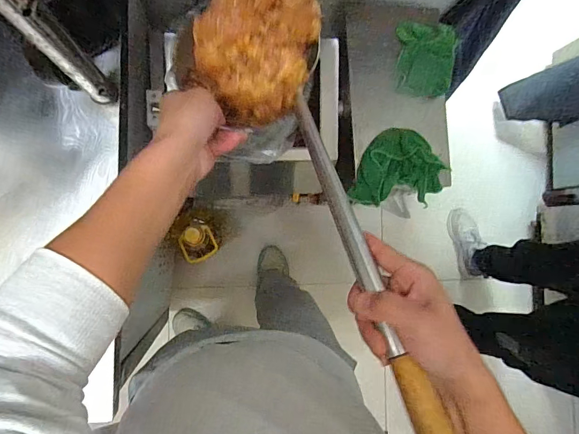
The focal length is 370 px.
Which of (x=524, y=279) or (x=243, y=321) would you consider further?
(x=243, y=321)

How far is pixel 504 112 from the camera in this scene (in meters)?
1.57

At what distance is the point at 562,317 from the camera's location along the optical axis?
86.7 centimetres

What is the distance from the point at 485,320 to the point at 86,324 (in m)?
1.15

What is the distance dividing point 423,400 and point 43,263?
0.30 metres

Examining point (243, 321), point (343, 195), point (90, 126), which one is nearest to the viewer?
point (343, 195)

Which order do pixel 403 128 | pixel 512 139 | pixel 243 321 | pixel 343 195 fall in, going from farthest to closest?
1. pixel 512 139
2. pixel 243 321
3. pixel 403 128
4. pixel 343 195

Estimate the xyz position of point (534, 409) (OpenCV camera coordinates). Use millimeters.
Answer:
(984, 772, 1506)

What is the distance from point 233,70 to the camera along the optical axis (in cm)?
41.4

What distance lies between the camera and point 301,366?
40.8cm

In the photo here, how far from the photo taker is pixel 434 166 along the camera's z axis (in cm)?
79.9

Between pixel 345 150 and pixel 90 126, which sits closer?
pixel 90 126

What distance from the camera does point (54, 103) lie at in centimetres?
59.8

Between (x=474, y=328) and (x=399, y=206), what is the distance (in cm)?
45.6

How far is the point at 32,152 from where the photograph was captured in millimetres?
594

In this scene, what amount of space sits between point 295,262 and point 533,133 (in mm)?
1132

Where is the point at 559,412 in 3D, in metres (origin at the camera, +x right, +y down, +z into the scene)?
(1.218, 0.881, 1.691)

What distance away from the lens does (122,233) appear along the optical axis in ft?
0.97

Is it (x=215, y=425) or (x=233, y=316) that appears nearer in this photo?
(x=215, y=425)

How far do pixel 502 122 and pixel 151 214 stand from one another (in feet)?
5.50

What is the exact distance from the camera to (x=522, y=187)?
1632mm

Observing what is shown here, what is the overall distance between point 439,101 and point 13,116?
0.81 metres

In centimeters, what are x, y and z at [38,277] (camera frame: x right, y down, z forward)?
(-17.5, 4.3, 26.0)
